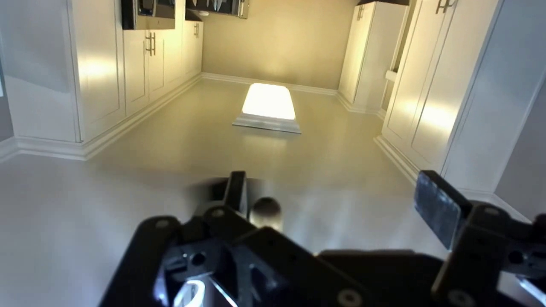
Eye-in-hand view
Is the spot at (272, 17) more remote from the camera than the spot at (89, 17)?
(A) Yes (B) No
A
please estimate depth for the spot at (103, 185)
(A) 230 cm (B) 134 cm
B
Quick one: depth of the spot at (232, 110)?
(A) 124 cm (B) 82 cm (C) 284 cm (D) 188 cm
C
Could you work out the distance between the spot at (103, 185) and the spot at (272, 17)?
(A) 325 cm (B) 199 cm
A
Which one is closer to the lens, the spot at (95, 40) or the spot at (248, 128), in this image?
(A) the spot at (95, 40) (B) the spot at (248, 128)
A
Give me the direct distance from the spot at (248, 128) to the spot at (89, 17).
(A) 203 cm (B) 121 cm (C) 73 cm
B
Distance of the spot at (277, 91) from camera < 200 cm?
(A) No (B) Yes
A
